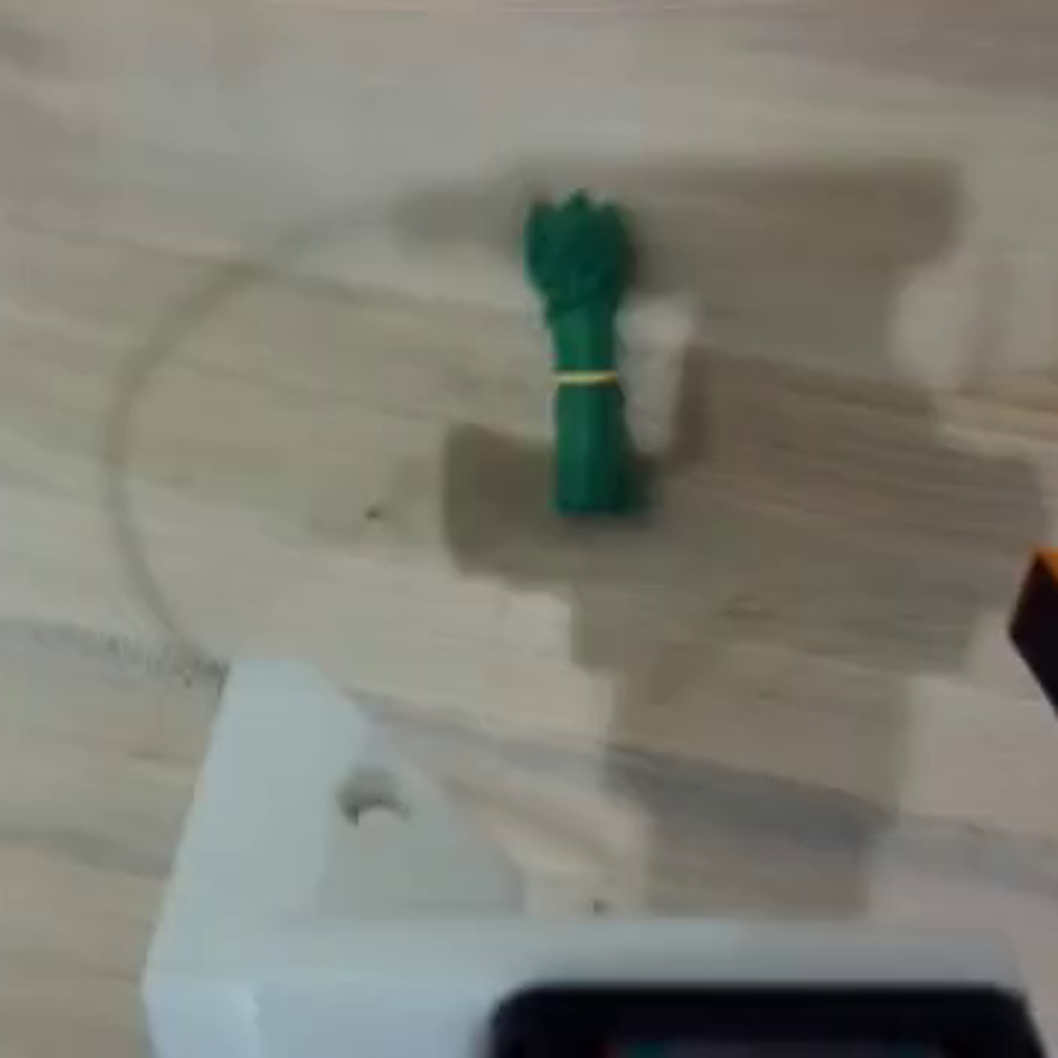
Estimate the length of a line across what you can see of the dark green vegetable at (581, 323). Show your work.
Actual size ≈ 9.7 cm
Endpoints: (576, 192), (589, 515)
Size in the image = √((589 - 576)² + (515 - 192)²) = 323 px
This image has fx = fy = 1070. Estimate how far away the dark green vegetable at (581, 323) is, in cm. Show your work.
Depth = focal length · actual size / size in the image = 1070 · 9.7 / 323 = 32.1 cm
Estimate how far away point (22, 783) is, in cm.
40.1
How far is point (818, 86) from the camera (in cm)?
32.8
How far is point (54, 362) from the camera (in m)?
0.370
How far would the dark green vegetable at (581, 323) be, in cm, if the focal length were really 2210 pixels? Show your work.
Depth = focal length · actual size / size in the image = 2210 · 9.7 / 323 = 66.4 cm
